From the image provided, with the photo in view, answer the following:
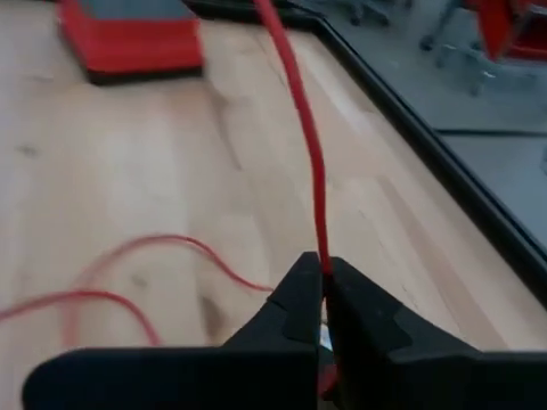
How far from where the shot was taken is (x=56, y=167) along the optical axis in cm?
24.7

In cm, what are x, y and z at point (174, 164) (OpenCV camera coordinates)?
(-7.2, -2.9, 27.3)

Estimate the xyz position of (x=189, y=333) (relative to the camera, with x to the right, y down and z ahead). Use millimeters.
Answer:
(-42, 64, 186)

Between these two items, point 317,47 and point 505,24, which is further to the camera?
point 505,24

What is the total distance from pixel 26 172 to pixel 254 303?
16.8 centimetres

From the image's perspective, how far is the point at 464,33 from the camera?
2.835 m

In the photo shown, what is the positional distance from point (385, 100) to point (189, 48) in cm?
21.0

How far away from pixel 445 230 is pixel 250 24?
15.02 inches

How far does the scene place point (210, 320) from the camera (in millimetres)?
193

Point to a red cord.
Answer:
[304, 125]

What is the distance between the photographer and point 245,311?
0.200m

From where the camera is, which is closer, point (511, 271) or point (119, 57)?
point (511, 271)

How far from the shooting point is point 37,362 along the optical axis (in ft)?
0.536

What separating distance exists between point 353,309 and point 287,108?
31.2 cm

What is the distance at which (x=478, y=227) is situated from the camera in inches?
11.49

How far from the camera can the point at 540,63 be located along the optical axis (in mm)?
2568

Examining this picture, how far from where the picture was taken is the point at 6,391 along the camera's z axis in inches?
6.06

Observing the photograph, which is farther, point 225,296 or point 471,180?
point 471,180
